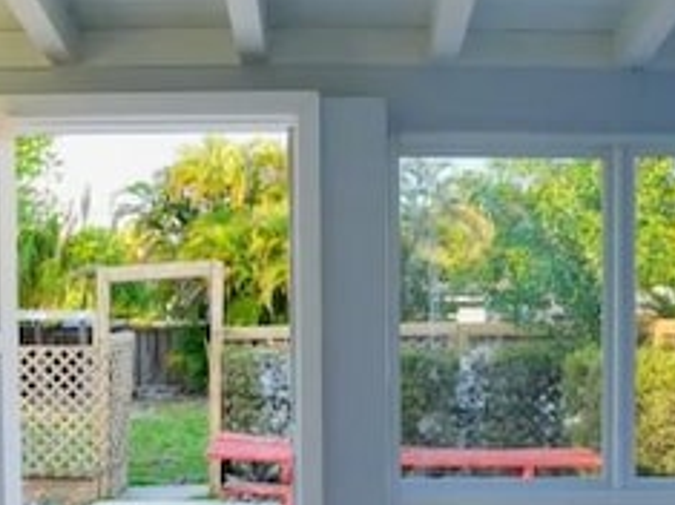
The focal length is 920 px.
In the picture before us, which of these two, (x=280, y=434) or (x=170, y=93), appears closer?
(x=170, y=93)

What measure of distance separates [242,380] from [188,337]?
109 cm

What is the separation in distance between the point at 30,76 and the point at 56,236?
5.57m

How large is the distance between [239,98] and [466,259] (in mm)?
856

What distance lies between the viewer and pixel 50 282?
315 inches

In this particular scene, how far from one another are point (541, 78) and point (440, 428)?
1.13 m

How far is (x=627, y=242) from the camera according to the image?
2954 mm

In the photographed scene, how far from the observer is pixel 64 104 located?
2801 mm

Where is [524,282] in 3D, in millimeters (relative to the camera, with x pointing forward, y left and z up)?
(2954, -595, -104)

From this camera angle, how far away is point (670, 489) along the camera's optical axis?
2.88 metres

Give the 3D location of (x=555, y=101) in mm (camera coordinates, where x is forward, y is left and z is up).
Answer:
(2937, -676, 455)

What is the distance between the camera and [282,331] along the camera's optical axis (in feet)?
25.0

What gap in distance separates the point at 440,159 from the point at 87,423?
492 cm

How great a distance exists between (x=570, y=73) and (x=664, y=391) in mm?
1049

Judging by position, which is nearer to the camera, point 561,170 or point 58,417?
point 561,170

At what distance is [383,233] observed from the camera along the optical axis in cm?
278

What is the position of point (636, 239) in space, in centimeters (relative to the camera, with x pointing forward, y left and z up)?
(297, -95, 3)

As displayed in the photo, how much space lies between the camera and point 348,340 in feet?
9.01

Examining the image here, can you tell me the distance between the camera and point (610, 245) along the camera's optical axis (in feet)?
9.70

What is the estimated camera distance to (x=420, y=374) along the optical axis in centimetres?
291
